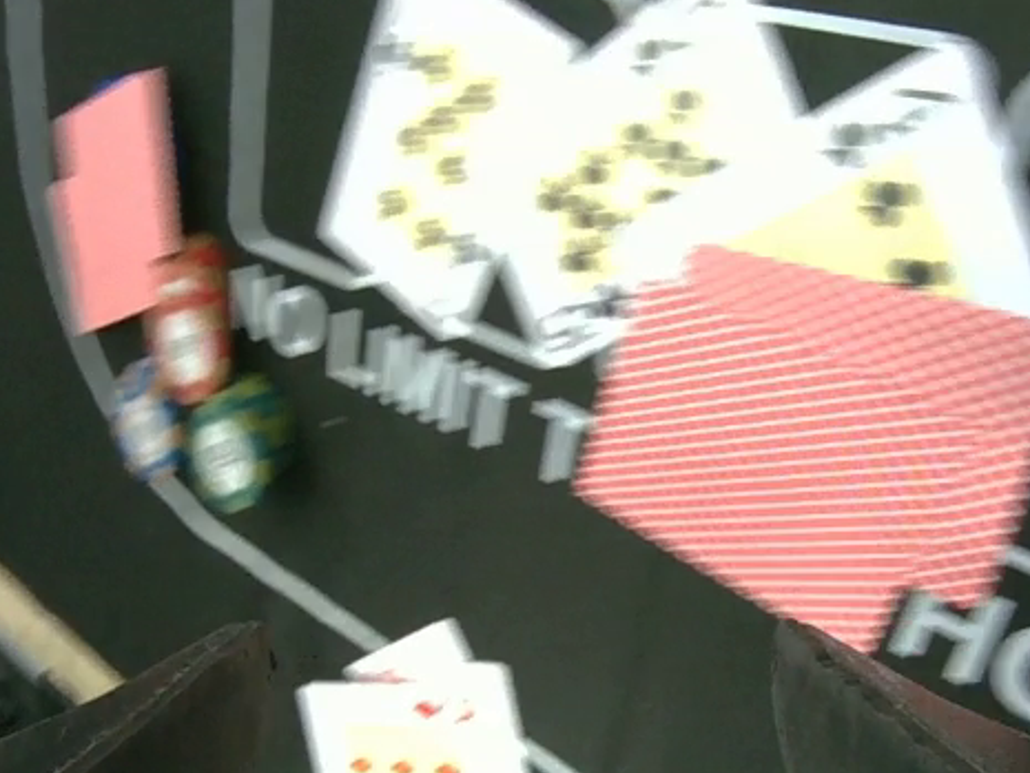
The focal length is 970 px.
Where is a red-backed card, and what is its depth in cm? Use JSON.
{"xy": [763, 459], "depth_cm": 23.1}
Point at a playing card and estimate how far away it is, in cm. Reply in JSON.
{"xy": [468, 49], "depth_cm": 25.4}
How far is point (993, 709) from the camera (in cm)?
21.2
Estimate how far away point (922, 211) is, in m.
0.194
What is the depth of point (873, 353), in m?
0.208
